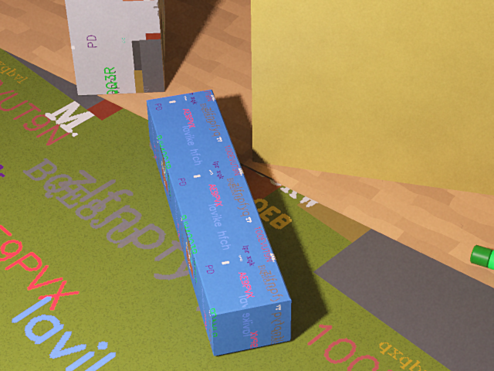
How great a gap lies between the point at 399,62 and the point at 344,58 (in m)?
0.032

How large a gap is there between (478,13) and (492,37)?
0.017 m

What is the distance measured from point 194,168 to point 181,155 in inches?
0.58

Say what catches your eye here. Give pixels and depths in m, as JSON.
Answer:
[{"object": "box", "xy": [218, 225], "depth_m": 0.667}]

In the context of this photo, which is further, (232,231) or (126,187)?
(126,187)

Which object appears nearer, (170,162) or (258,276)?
(258,276)

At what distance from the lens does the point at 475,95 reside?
686 mm

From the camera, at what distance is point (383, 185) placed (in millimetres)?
742

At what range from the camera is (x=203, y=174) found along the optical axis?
699mm

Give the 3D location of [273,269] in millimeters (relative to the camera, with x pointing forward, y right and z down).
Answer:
(641, 15, 46)

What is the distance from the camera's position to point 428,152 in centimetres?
72.3

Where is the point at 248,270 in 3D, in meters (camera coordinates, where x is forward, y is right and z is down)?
(0.641, 0.001, 0.046)

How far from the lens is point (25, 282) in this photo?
0.686 meters

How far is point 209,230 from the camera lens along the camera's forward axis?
66.4 cm

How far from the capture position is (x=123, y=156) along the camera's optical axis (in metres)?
0.768

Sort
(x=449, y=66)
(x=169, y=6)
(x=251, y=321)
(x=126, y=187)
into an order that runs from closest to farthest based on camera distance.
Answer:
(x=251, y=321) < (x=449, y=66) < (x=126, y=187) < (x=169, y=6)

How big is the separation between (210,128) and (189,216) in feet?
0.259

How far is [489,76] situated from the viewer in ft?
2.214
